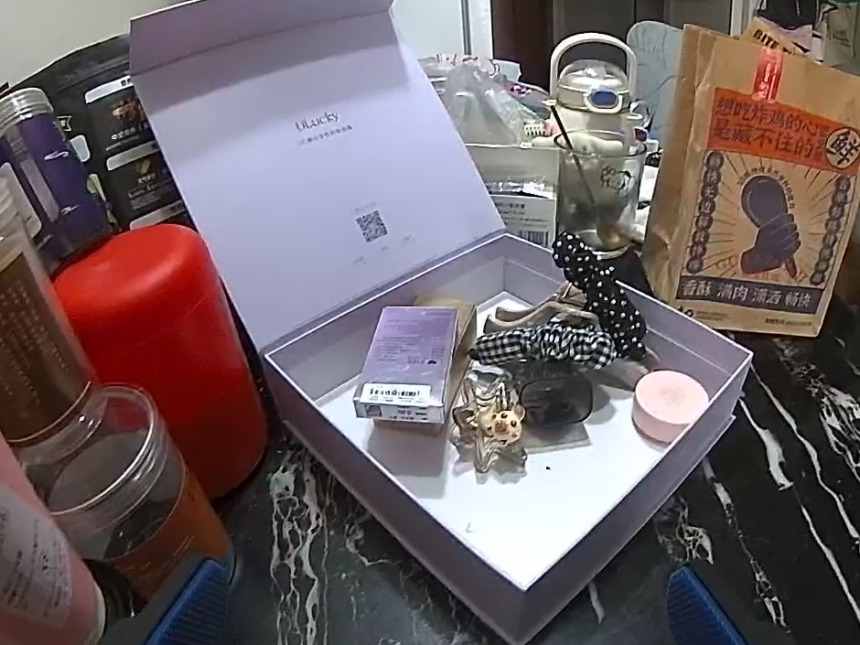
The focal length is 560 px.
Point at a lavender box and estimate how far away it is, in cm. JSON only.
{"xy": [536, 513], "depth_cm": 30.9}
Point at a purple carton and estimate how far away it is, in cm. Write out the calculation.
Position in the image: (406, 366)
Edges: (365, 359), (450, 370)
Apparent span = √((450 - 365)² + (370 - 359)²) = 86 px
Actual span ≈ 5.1 cm
Distance = focal length × actual span / apparent span = 560 × 5.1 / 86 = 33.2 cm
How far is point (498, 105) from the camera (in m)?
0.512
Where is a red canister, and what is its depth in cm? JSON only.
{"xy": [160, 349], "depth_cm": 25.5}
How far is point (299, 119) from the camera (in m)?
0.352
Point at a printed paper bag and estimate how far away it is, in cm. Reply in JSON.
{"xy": [765, 194], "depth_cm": 34.2}
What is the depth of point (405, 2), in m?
0.839
